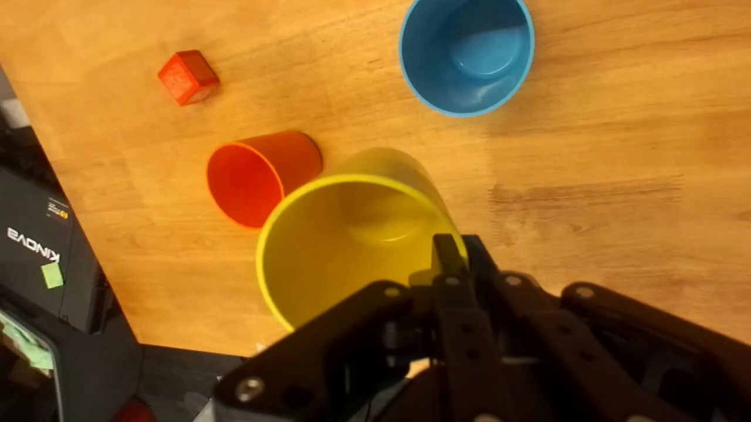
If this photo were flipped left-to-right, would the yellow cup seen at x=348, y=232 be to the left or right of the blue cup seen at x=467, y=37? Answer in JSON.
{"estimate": "right"}
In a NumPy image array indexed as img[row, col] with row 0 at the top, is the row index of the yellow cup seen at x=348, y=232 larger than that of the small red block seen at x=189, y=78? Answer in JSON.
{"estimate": "yes"}
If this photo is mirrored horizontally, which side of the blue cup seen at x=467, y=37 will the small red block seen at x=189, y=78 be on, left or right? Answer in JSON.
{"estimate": "right"}
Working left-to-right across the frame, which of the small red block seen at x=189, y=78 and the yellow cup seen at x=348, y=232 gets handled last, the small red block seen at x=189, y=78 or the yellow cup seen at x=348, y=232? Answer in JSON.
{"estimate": "the yellow cup"}
